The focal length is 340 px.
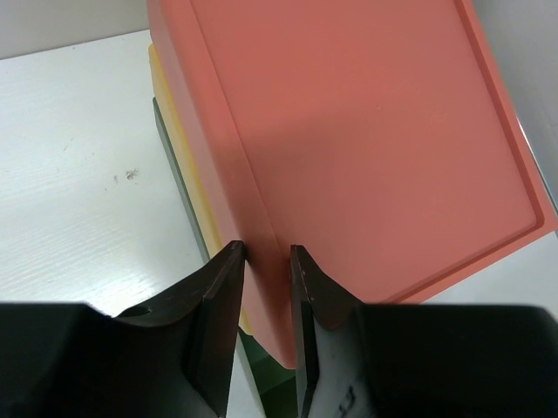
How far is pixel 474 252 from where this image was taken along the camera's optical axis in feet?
0.61

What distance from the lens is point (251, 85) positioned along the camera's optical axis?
15.5 centimetres

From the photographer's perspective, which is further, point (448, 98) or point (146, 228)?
point (146, 228)

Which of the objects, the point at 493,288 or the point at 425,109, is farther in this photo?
the point at 493,288

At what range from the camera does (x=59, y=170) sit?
32.0 cm

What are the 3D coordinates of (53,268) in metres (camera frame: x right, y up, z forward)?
(-0.205, -0.051, 0.308)

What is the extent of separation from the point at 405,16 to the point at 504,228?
13.2 centimetres

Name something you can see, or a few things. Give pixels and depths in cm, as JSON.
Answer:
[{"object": "box", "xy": [375, 131], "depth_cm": 17.3}]

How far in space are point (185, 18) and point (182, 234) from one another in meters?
0.24

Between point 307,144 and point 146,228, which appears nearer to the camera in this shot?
point 307,144

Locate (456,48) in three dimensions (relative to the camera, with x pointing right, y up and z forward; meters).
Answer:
(0.103, 0.095, 0.196)

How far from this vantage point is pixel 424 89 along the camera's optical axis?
186mm

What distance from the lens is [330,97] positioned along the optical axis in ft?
0.55

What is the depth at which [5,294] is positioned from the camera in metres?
0.29

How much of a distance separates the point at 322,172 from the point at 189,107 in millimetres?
68

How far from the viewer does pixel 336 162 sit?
16.4cm

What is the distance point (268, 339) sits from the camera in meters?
0.16

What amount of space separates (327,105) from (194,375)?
0.14 metres
